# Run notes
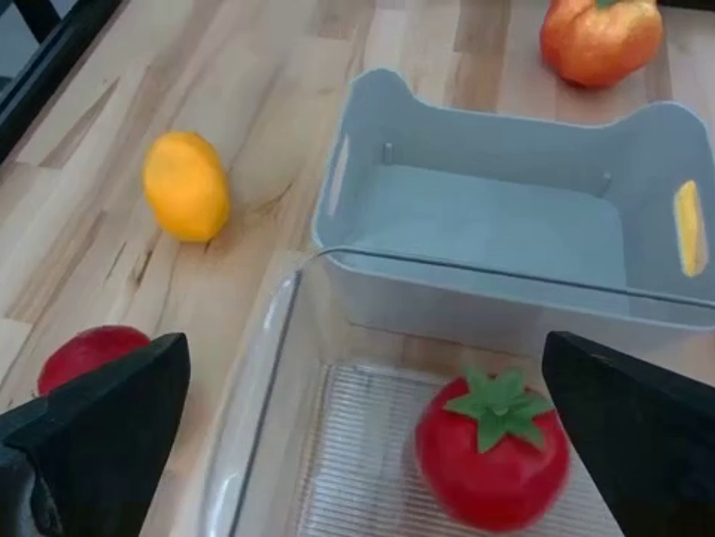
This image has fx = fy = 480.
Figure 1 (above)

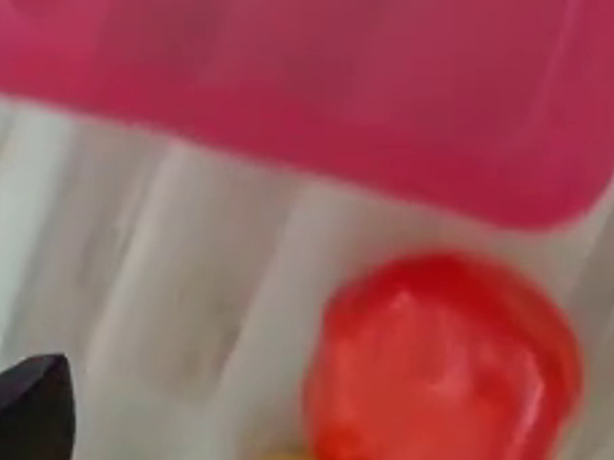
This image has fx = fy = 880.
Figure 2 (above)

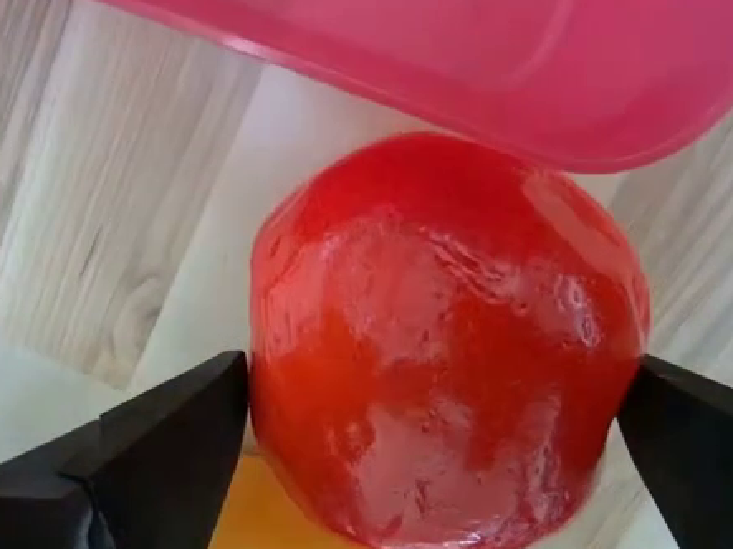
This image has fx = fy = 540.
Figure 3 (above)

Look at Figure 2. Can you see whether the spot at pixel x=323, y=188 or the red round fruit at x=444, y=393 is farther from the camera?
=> spot at pixel x=323, y=188
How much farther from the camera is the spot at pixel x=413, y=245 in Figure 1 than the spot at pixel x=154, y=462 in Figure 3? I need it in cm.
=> 24.8
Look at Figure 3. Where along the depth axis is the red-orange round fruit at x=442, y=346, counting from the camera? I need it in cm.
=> 8.2
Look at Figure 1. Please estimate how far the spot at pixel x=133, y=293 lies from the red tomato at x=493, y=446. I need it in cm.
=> 23.0
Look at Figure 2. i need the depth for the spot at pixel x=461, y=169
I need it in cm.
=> 27.1
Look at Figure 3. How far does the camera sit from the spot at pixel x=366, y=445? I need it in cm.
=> 8.6
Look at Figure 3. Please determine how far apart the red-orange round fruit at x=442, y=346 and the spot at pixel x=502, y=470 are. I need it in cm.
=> 2.4
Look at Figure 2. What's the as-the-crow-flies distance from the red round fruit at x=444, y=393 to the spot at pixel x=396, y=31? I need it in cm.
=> 10.9
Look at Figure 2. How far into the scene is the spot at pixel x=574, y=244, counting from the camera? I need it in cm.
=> 27.6
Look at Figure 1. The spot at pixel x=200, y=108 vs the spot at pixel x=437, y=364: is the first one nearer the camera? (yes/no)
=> No
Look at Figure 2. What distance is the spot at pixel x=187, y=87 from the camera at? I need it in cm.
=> 27.4
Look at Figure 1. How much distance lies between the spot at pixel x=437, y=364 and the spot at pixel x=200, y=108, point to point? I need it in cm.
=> 27.1
